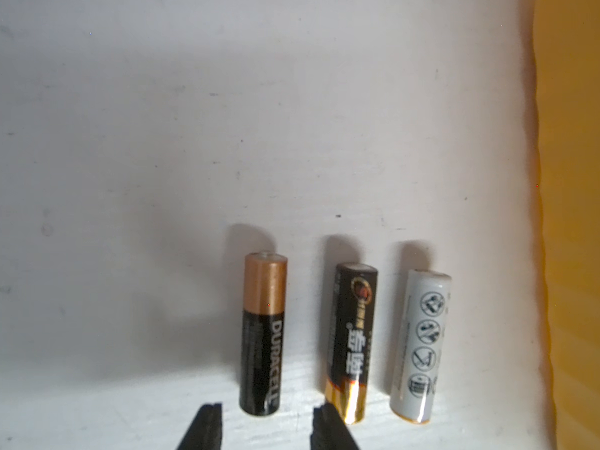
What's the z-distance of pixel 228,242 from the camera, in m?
0.11 m
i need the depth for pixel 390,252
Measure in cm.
12 cm
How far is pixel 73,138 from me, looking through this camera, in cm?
10 cm
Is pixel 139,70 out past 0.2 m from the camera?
no
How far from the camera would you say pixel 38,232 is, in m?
0.10 m
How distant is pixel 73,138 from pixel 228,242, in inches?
2 in
